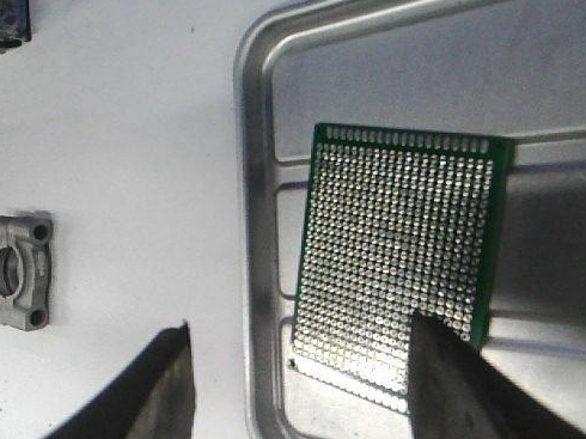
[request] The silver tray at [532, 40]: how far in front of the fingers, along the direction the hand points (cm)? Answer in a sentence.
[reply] Moving straight along its axis, the tool tip reaches the level of the silver tray at [532, 40] after 5.6 centimetres.
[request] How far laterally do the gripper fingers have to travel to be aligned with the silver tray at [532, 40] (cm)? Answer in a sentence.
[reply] For the fingers to line up with the silver tray at [532, 40], the hand should shift 6.0 centimetres to the right.
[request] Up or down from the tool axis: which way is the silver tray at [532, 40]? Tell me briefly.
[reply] It's up in the gripper's frame.
